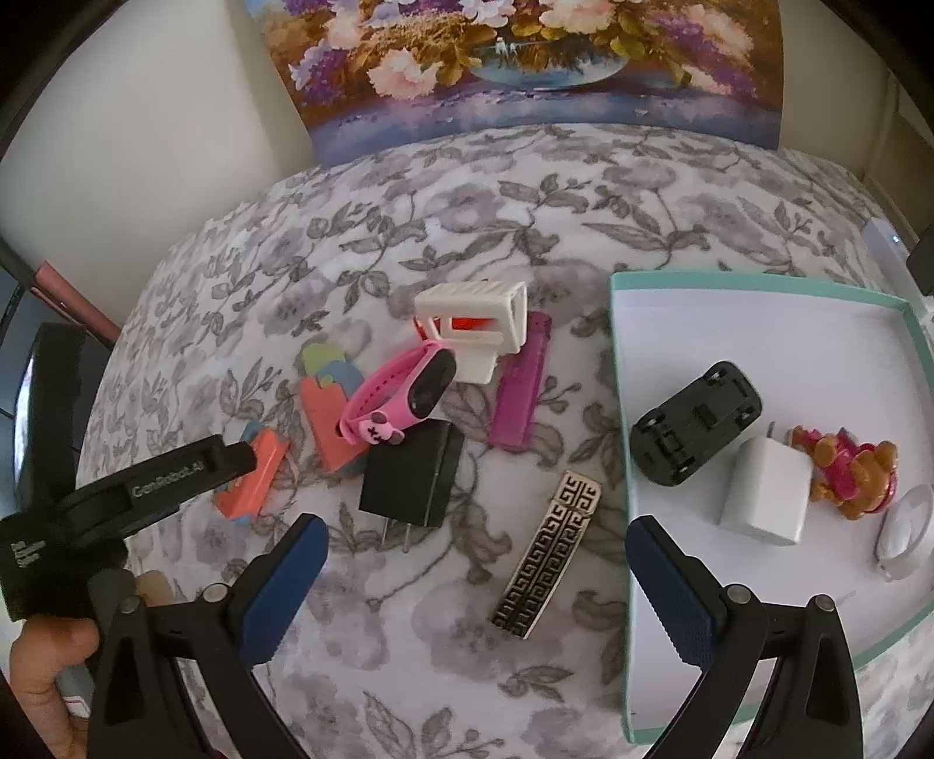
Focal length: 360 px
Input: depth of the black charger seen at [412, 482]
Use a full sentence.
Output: In this image, the depth of the black charger seen at [412, 482] is roughly 0.163 meters.
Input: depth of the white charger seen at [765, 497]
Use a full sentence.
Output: In this image, the depth of the white charger seen at [765, 497] is roughly 0.115 meters.
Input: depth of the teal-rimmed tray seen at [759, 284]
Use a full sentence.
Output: In this image, the depth of the teal-rimmed tray seen at [759, 284] is roughly 0.154 meters.
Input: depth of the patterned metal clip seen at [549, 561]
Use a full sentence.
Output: In this image, the depth of the patterned metal clip seen at [549, 561] is roughly 0.146 meters.
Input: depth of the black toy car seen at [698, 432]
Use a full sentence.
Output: In this image, the depth of the black toy car seen at [698, 432] is roughly 0.138 meters.
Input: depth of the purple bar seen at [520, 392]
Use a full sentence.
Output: In this image, the depth of the purple bar seen at [520, 392] is roughly 0.186 meters.
